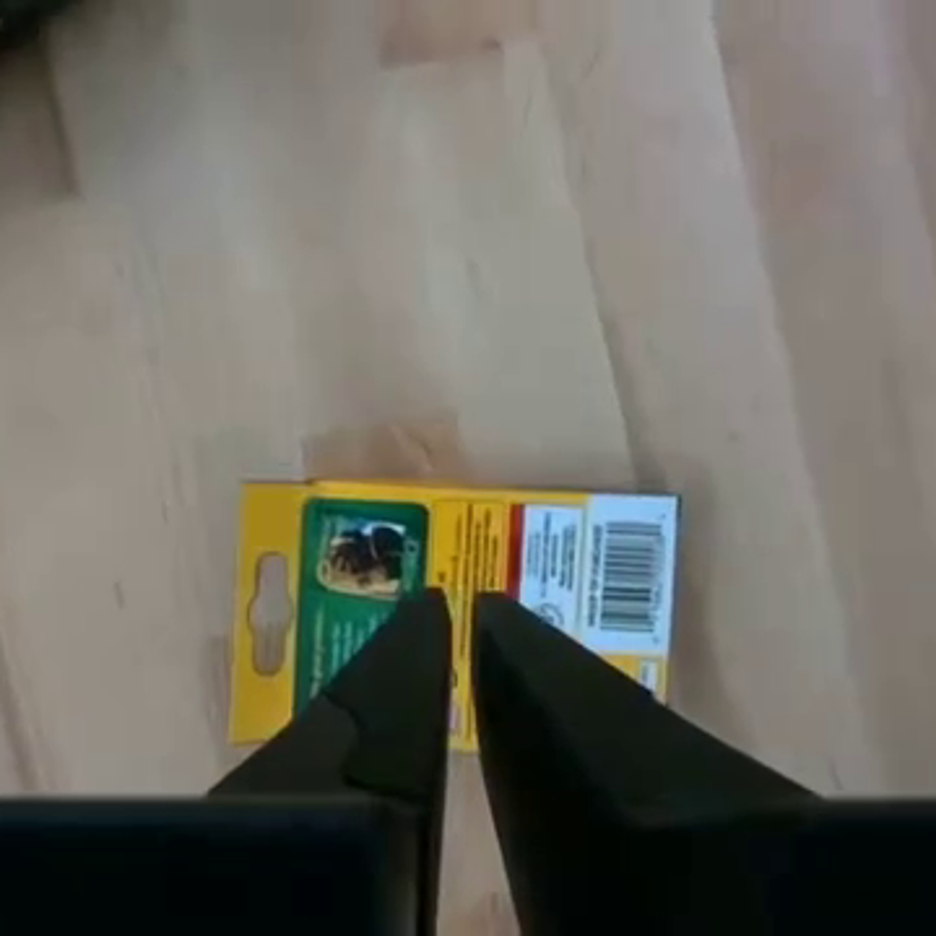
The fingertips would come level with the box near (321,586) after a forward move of 105 mm.
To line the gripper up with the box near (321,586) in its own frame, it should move 27 mm left and 49 mm down.
